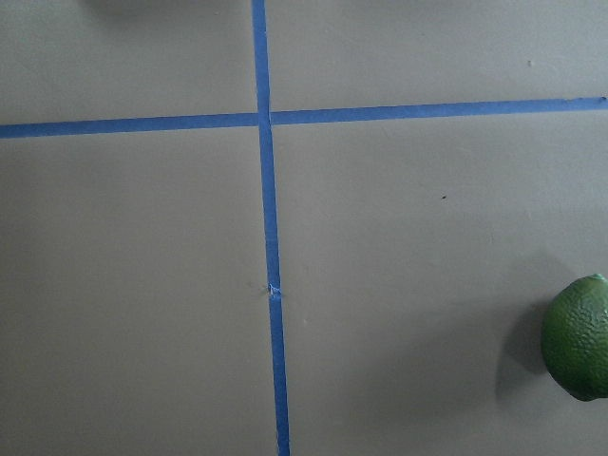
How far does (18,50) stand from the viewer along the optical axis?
0.327 metres

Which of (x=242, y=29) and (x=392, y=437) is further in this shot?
(x=392, y=437)

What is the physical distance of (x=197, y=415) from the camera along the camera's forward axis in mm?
350

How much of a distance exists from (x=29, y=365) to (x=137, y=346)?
8.5cm

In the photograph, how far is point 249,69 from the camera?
0.333 m

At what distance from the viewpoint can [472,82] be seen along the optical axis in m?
0.338

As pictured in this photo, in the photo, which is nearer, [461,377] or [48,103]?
[48,103]

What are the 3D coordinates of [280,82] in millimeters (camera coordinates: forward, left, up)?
(334, 18, 112)

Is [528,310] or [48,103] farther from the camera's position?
[528,310]

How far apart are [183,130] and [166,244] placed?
0.289 feet

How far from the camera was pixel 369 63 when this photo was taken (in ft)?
1.099

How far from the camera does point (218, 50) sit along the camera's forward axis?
33.1 centimetres

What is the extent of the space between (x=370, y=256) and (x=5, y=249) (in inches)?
11.05

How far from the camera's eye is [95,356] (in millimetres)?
345

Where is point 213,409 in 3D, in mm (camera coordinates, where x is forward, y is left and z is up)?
(351, 72, -142)

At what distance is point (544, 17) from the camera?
1.102 feet

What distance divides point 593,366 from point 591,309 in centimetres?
3.8

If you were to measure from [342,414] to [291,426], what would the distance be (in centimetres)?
4.2

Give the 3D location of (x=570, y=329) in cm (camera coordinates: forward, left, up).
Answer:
(31.1, -18.8, -7.0)

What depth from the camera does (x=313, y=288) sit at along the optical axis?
34.6 centimetres

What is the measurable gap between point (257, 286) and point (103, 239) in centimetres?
12.4
